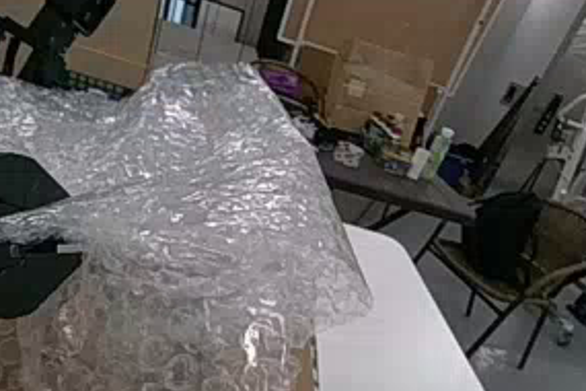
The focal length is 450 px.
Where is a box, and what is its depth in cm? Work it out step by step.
Location: (381, 77)
Edges: (329, 78), (422, 104)
Apparent size = sqrt((422 - 329)^2 + (104 - 78)^2) = 97 px
Actual size ≈ 37.9 cm
Depth = focal length * actual size / apparent size = 450 * 37.9 / 97 = 175.8 cm
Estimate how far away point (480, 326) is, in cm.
235.8
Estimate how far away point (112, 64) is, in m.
2.844
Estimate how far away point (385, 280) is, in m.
0.695
